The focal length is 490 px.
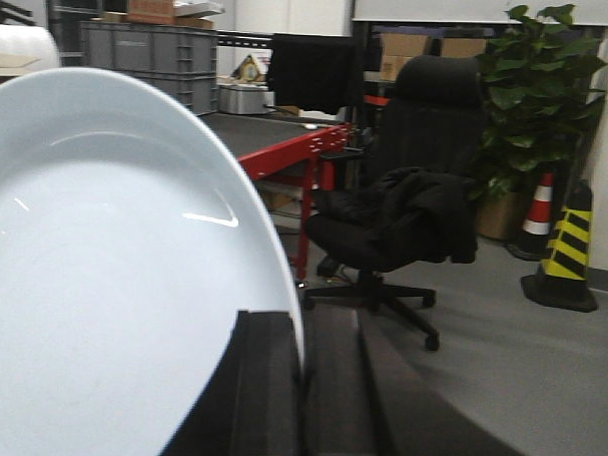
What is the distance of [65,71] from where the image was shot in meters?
0.172

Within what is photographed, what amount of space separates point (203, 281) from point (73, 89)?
0.082 metres

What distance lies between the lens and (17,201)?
7.26 inches

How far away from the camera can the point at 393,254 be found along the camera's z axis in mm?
1807

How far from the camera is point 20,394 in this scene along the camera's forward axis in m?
0.169

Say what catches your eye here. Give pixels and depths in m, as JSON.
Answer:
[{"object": "plate", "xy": [108, 275], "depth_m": 0.172}]

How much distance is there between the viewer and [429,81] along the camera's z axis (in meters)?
2.077

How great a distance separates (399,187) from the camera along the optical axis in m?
1.807

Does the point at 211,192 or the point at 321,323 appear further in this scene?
the point at 211,192

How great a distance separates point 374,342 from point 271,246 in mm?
53

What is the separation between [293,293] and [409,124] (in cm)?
209.8

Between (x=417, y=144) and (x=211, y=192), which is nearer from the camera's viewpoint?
(x=211, y=192)

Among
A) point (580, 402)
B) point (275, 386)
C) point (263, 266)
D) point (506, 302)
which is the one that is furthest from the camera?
point (506, 302)

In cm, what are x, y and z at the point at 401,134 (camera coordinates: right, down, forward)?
(42.2, -40.6, 215.5)

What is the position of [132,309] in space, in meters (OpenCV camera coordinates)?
(-0.057, 0.027, 0.167)

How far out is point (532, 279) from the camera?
2.627m

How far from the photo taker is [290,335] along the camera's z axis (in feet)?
0.340
